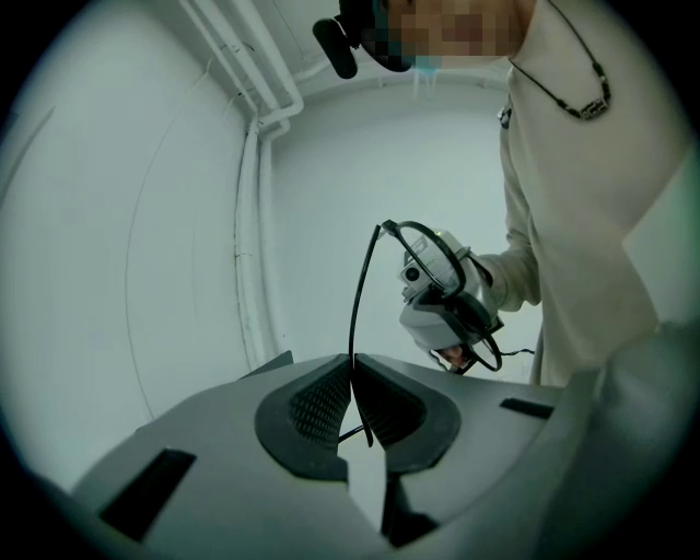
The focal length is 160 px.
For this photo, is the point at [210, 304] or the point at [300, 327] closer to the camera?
point at [210, 304]
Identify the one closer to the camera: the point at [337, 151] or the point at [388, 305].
point at [388, 305]
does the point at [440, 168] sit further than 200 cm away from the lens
nope
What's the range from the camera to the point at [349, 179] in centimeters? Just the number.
107.6
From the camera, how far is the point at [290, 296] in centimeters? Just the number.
102.9
